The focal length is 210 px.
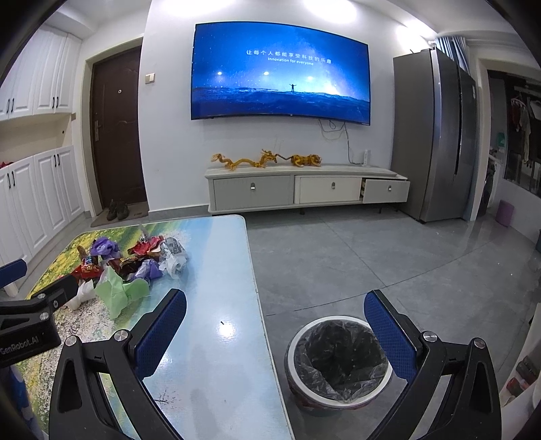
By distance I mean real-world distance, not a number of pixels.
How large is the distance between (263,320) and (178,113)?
1671mm

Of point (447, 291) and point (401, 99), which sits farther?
point (401, 99)

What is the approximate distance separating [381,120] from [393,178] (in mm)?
649

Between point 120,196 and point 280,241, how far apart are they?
6.884ft

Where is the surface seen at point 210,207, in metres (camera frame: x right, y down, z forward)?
(-0.467, -0.164, 1.453)

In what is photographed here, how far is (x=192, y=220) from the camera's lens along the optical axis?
544mm

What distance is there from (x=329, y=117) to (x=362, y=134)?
43.7 centimetres

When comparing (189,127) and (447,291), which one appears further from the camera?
(189,127)

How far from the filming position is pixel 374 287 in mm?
948

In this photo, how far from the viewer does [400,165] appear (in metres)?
1.794

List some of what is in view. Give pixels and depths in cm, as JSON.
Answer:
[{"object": "trash bin", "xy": [338, 365], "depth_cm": 47.8}]

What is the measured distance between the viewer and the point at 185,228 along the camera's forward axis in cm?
50.0

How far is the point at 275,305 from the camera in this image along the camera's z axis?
0.871 m

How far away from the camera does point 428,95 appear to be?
117.8 centimetres

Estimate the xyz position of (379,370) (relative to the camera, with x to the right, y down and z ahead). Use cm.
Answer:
(23.0, 30.7, 34.0)

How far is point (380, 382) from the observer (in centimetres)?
30.3

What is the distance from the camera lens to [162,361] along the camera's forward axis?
0.616ft
